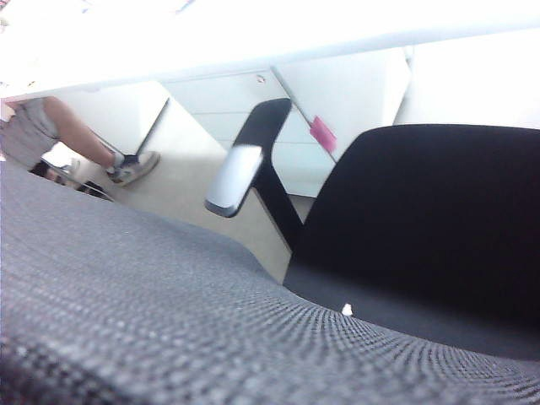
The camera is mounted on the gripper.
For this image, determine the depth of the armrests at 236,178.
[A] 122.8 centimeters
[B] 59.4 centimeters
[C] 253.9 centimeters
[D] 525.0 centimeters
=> [B]
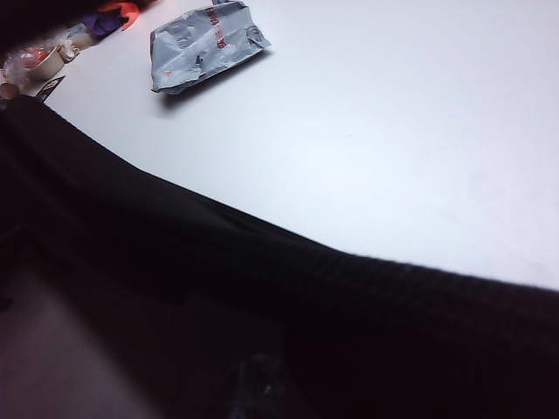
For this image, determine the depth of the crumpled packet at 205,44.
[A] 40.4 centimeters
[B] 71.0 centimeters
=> [B]
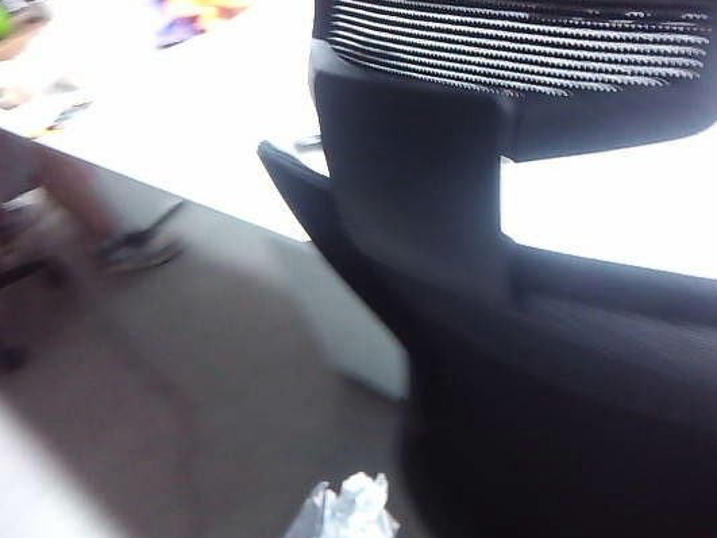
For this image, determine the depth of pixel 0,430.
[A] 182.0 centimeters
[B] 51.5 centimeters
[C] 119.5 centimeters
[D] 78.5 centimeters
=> [A]
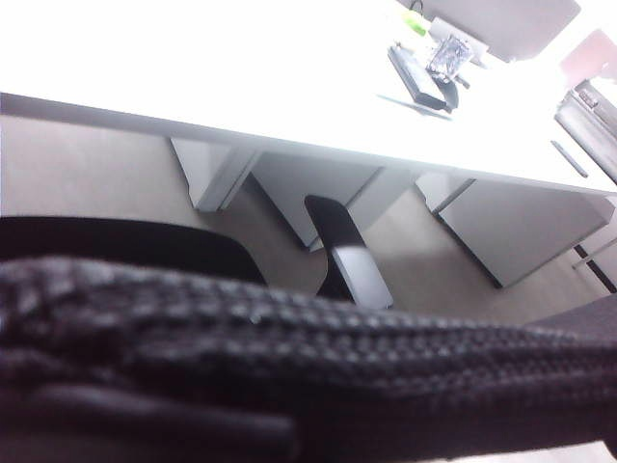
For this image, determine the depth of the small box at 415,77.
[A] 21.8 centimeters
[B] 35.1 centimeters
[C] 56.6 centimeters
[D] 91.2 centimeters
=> [D]
